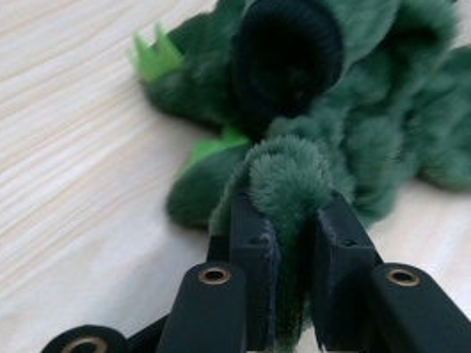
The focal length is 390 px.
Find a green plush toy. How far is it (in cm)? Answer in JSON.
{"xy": [320, 66], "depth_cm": 12.7}
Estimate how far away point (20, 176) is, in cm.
17.2
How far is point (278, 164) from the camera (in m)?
0.094
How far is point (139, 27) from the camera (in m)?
0.241
